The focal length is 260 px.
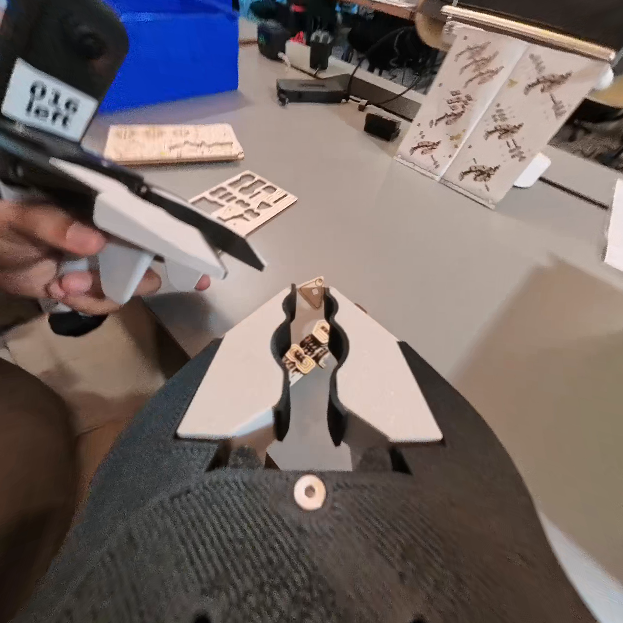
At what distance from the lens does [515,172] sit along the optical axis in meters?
0.35

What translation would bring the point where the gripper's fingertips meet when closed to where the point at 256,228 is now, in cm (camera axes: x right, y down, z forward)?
(-6.4, -8.1, 14.9)

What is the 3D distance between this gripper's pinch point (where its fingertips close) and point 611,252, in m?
0.44

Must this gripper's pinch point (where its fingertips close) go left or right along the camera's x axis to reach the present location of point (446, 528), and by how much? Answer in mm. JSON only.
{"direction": "right", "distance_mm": 23}

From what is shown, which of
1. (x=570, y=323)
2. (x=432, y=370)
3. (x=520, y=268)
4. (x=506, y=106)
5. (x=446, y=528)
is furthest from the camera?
(x=506, y=106)

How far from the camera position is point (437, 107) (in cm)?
38.2

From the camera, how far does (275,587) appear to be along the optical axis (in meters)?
0.04

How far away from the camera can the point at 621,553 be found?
16.2cm

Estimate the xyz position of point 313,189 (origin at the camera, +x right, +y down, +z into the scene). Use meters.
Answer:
(0.003, -0.167, 0.357)

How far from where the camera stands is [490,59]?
1.103 feet

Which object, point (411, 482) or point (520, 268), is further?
point (520, 268)

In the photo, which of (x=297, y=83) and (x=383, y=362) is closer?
(x=383, y=362)

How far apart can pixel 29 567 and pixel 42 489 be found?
39 mm

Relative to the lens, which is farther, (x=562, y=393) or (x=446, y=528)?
(x=562, y=393)

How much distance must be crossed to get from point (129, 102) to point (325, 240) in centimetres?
42.5

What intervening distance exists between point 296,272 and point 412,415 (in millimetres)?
217

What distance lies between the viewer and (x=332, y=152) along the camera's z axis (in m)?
0.42

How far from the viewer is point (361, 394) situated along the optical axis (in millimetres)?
74

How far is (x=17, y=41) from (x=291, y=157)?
30.7 centimetres

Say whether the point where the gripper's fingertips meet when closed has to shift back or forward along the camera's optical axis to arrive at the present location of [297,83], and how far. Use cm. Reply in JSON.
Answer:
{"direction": "forward", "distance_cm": 37.1}

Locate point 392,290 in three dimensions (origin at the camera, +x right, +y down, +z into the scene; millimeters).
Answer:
(83, -22, 269)

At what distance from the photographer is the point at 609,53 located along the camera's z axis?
0.29 m

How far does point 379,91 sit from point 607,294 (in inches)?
23.69

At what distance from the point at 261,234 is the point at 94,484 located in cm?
27.3

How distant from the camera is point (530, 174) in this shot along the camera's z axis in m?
0.44

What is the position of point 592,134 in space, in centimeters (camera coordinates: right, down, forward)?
(277.4, -174.3, 257.8)

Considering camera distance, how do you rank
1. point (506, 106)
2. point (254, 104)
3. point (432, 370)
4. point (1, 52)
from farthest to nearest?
point (254, 104) > point (506, 106) > point (1, 52) > point (432, 370)
